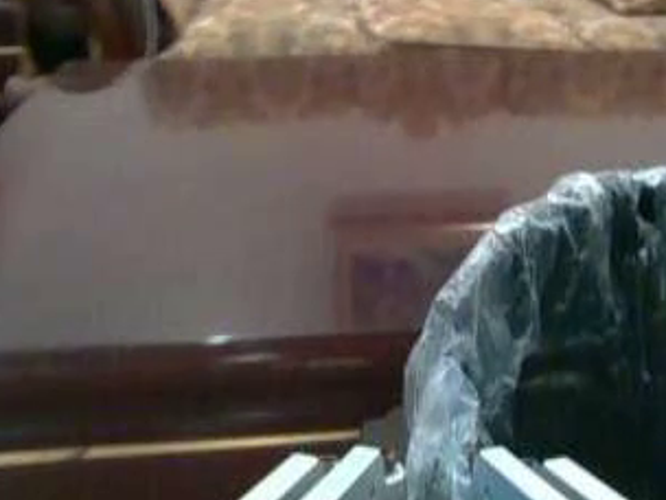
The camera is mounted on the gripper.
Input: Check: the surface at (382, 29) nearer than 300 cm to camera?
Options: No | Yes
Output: Yes
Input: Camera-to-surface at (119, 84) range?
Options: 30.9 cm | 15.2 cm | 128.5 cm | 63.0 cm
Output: 128.5 cm
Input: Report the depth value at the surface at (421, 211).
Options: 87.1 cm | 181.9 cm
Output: 87.1 cm
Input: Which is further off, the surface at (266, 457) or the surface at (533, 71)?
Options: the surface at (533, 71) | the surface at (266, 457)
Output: the surface at (533, 71)
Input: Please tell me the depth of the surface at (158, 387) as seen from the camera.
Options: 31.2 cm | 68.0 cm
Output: 68.0 cm
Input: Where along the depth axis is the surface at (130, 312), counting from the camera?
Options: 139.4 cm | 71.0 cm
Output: 71.0 cm
